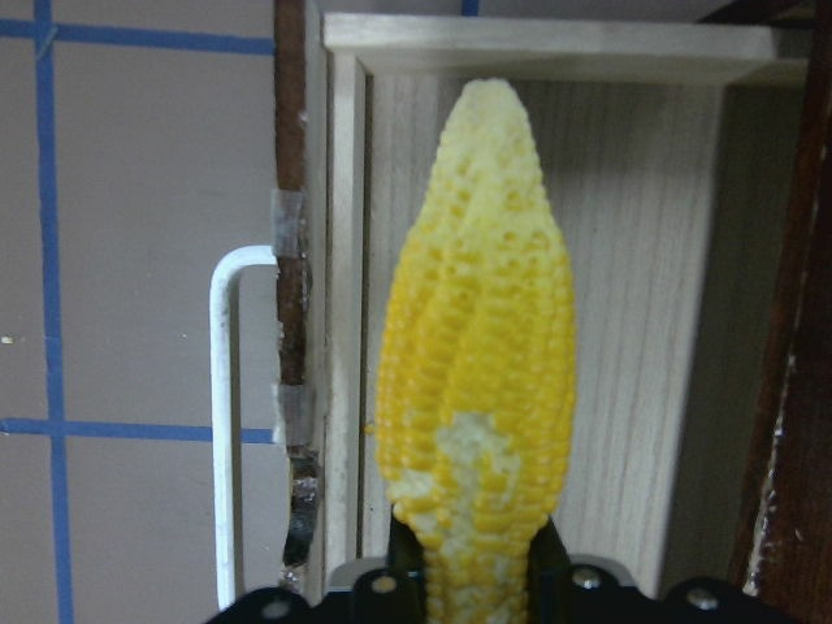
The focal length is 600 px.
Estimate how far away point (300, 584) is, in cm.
11.5
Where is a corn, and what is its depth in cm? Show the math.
Position in the image: (480, 352)
Endpoints: (382, 345), (574, 360)
Apparent size = √((574 − 382)² + (360 − 345)²) = 193 px
Physical size ≈ 4.0 cm
Distance from the camera = focal length × physical size ÷ apparent size = 600 × 4.0 ÷ 193 = 12.4 cm
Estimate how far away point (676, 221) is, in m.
0.25
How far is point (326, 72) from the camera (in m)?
0.20
